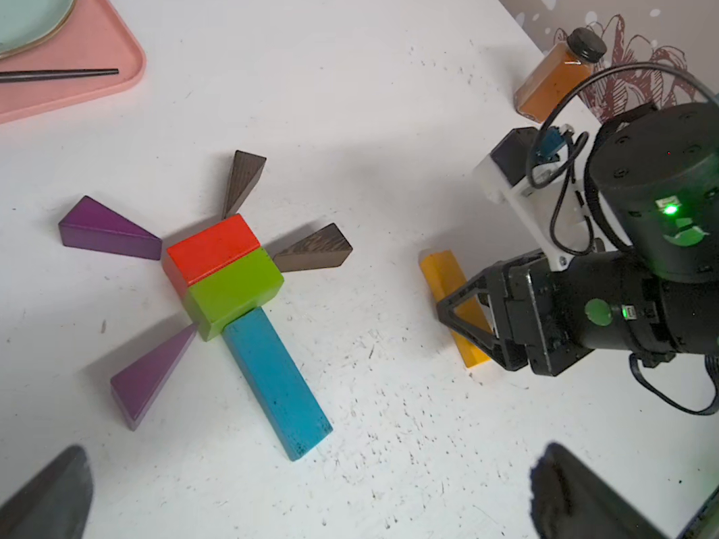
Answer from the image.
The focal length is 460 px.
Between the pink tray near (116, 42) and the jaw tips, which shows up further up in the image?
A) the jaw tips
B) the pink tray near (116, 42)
B
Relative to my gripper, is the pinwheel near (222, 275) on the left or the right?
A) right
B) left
B
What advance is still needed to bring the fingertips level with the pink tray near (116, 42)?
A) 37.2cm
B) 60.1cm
A
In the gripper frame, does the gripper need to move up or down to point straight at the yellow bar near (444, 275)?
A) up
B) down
B
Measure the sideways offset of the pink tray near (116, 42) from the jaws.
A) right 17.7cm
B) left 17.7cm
B
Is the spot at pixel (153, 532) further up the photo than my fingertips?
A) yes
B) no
B
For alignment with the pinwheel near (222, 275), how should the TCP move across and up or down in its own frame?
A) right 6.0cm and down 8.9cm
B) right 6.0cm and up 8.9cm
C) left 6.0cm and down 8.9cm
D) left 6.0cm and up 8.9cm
C
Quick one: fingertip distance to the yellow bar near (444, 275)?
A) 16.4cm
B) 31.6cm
B
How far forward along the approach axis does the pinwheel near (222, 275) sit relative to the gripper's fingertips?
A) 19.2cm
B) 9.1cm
A
